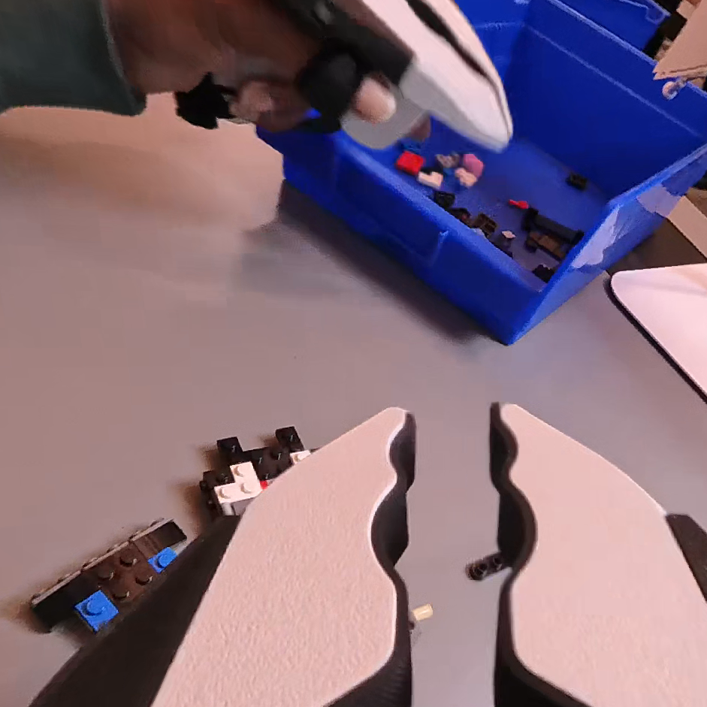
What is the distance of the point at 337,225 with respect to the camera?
400 mm

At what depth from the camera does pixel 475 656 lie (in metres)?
0.21

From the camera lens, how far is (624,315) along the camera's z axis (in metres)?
0.41

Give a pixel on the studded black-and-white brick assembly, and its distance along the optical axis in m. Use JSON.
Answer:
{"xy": [242, 471], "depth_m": 0.235}

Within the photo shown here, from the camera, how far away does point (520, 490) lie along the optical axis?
3.73 inches

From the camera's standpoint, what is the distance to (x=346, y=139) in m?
0.36

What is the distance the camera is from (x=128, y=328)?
29.6 centimetres

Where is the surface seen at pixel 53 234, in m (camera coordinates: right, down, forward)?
(-0.138, -0.052, 0.332)

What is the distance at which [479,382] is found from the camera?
1.055ft

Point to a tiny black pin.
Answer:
(484, 565)

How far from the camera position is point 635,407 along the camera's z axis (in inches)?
13.27
